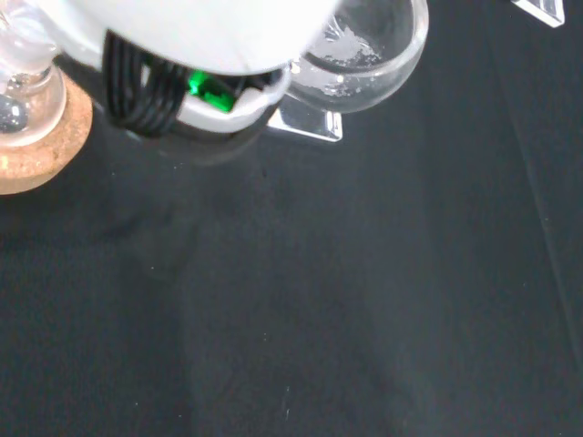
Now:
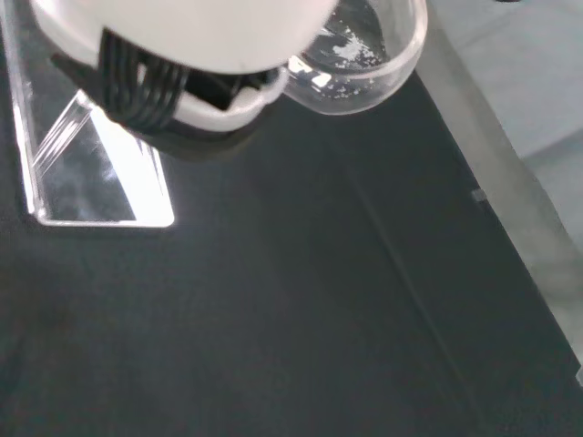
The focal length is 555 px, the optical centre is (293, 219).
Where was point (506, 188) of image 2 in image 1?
out of view
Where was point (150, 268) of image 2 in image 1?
[313, 179]
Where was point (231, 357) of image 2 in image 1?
[370, 281]
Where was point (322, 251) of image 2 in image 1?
[471, 198]
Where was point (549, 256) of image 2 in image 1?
out of view
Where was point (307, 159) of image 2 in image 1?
[475, 98]
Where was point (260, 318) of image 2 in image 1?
[401, 250]
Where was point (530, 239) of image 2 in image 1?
out of view
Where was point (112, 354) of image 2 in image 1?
[270, 252]
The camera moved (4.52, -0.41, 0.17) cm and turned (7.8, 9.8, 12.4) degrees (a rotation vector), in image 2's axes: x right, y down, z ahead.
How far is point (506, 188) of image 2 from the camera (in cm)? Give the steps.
Match in image 1: out of view, so can't triangulate
Depth ≈ 102.1 cm
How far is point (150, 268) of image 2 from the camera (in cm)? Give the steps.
Match in image 1: (313, 179)
Lens distortion: small
Without the rotation = (313, 179) rotated by (-7.8, -9.8, -12.4) degrees = (217, 261)
Shift in x = 217 − 150 = 67 px
Pixels from centre = 217 − 293 = -76 px
Depth = (focal length × move right − pixels from centre × move ahead) / shift = (555 × 4.52 − (-76) × 0.17) / 67 = (2508.6 − (-12.92)) / 67 = 2521.52 / 67 = 37.6 cm
